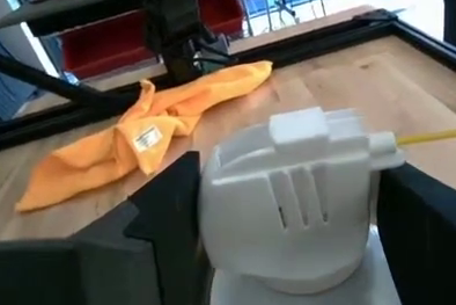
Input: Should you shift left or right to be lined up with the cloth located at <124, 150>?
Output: left
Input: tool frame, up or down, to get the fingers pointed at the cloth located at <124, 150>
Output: down
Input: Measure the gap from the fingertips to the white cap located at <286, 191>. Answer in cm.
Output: ~2.1 centimeters
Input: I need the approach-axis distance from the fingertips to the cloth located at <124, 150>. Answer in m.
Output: ~0.314 meters
